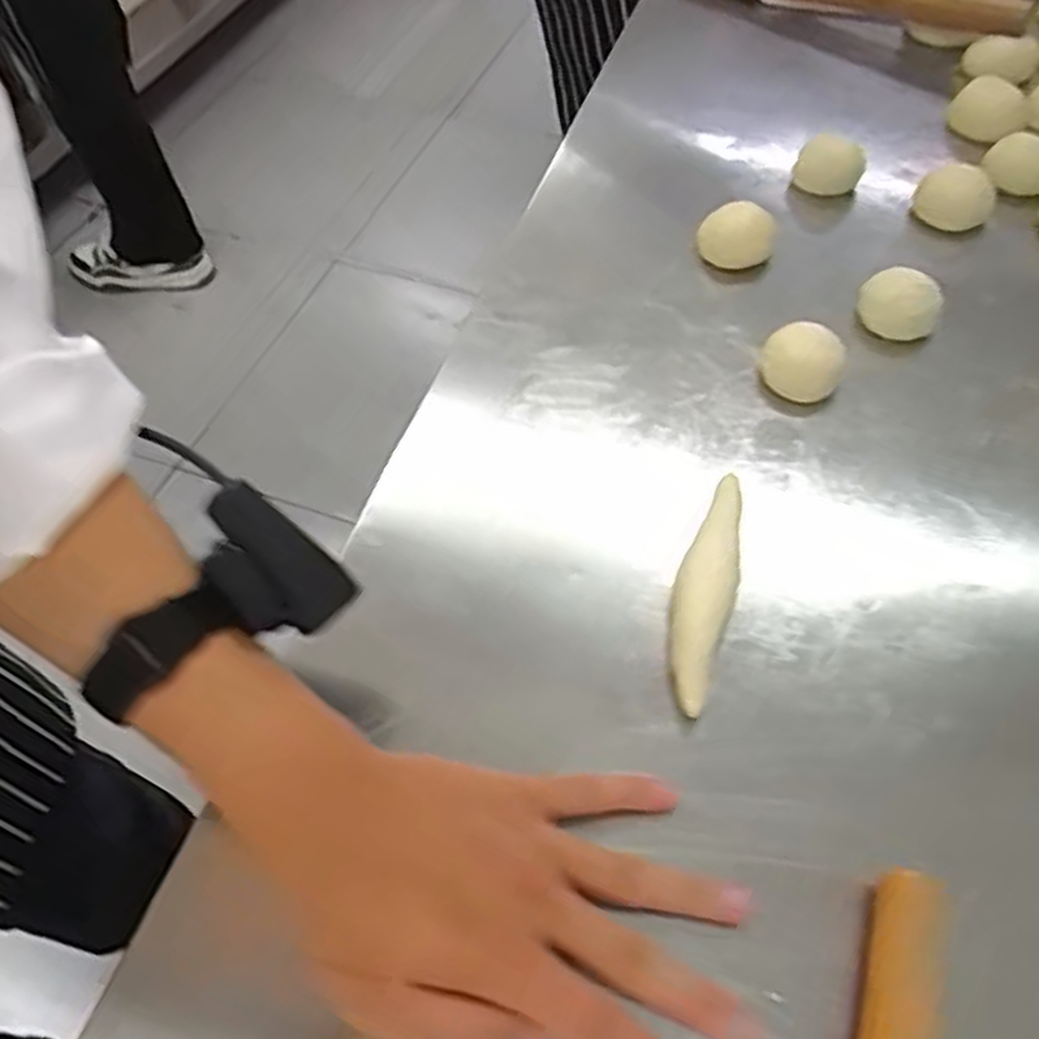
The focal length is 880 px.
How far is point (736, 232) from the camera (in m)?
0.598
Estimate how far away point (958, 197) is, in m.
0.636
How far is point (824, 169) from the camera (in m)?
0.671
